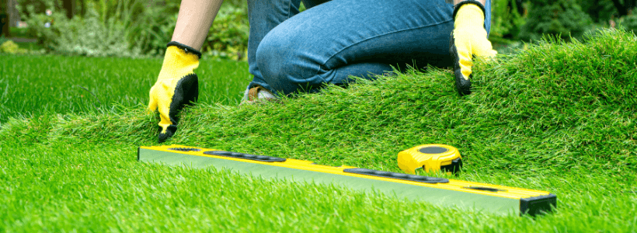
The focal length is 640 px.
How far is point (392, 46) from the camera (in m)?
1.119
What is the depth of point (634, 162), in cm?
81.4
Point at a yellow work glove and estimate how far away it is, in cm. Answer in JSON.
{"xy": [175, 86], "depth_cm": 112.7}
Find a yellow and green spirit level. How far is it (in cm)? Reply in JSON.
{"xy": [361, 179], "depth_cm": 78.4}
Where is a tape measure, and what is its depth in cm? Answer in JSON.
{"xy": [430, 158], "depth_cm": 84.5}
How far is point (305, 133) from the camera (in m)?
1.022
